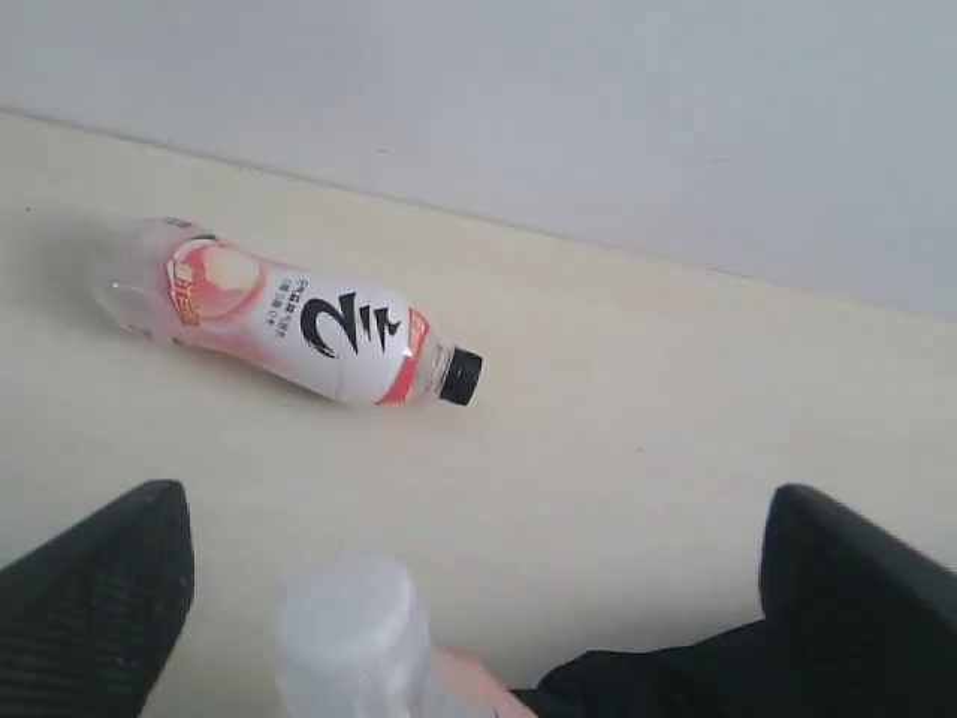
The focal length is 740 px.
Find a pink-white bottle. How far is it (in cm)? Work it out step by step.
Position in the image: (174, 283)
Edges: (99, 256), (474, 384)
Apparent size = √((474 - 99)² + (384 - 256)²) = 396 px
Physical size ≈ 21.0 cm
Distance = focal length × physical size / apparent size = 740 × 21.0 / 396 = 39.2 cm
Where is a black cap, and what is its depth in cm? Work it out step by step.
Position in the image: (464, 373)
Edges: (453, 402), (470, 351)
Apparent size = √((470 - 453)² + (402 - 351)²) = 54 px
Physical size ≈ 3.0 cm
Distance = focal length × physical size / apparent size = 740 × 3.0 / 54 = 41.1 cm
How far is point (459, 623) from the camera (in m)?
0.389
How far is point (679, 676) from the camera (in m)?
0.369
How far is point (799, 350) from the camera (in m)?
0.510
